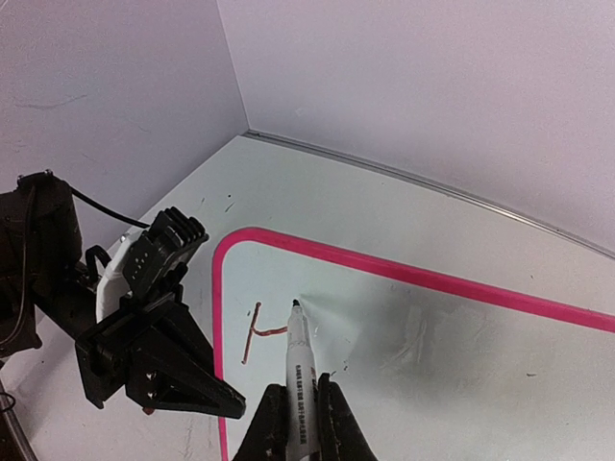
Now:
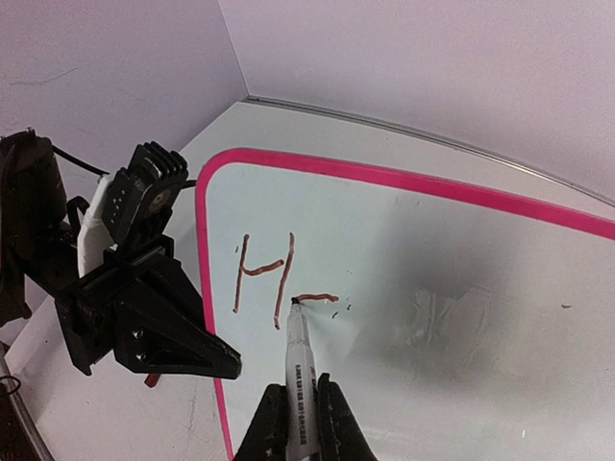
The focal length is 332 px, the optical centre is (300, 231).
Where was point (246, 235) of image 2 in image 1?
[258, 303]
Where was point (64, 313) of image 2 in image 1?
[84, 355]
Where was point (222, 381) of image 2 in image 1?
[226, 419]
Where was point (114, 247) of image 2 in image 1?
[130, 293]
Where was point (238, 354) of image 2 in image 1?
[244, 398]
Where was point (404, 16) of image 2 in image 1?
[405, 66]
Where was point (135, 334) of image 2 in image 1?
[148, 376]
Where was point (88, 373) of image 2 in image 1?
[101, 406]
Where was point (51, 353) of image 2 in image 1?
[47, 374]
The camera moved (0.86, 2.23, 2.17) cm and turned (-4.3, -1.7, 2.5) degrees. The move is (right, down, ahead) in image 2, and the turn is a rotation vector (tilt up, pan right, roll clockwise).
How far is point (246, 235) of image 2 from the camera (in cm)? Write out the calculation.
In image 1: (258, 303)
Lens distortion: small
Corrected for the turn = (258, 303) rotated by (4.3, 1.7, -2.5) degrees = (271, 279)
Disparity in y = 279 - 235 = 44 px
Pixels from centre = 279 - 231 = 48 px
Depth = (focal length * move down - pixels from centre * move ahead) / disparity = (332 * 2.23 - 48 * 2.17) / 44 = (740.36 - 104.16) / 44 = 636.2 / 44 = 14.5 cm
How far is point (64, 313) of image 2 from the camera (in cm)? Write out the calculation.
In image 1: (84, 355)
Lens distortion: too large to triangulate
Estimated depth ~ 14.6 cm
